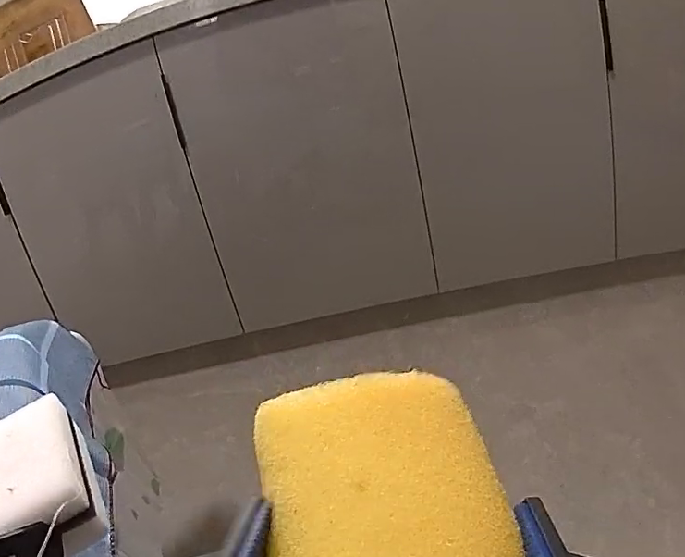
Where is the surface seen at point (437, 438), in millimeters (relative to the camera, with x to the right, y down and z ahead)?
(21, 35, 120)

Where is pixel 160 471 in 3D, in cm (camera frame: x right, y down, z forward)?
(-35.3, 35.5, 100.5)

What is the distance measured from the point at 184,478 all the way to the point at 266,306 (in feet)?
1.312

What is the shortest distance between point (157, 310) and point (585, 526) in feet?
3.090

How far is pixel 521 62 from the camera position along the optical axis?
984 mm

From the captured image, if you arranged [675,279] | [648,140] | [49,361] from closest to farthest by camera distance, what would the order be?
[49,361], [648,140], [675,279]

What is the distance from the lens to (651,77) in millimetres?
981

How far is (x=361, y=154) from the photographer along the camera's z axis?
1.066 m

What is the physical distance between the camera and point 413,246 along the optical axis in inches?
45.17

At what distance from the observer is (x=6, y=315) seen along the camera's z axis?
46.77 inches

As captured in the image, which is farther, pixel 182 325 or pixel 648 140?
pixel 182 325

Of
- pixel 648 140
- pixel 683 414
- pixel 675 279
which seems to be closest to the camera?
pixel 683 414

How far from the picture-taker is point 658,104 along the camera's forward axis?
1.003 meters

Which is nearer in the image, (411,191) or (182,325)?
(411,191)

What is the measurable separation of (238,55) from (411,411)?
0.982 m

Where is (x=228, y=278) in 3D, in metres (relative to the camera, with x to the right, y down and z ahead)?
(-0.235, -0.004, 1.172)

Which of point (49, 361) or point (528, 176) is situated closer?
point (49, 361)

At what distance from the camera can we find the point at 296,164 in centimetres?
107.0

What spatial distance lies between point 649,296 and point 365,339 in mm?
642

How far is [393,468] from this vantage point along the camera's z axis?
11.5 centimetres

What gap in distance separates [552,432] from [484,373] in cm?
20.7

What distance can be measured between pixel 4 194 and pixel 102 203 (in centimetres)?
24.2

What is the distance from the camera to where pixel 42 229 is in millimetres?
1107
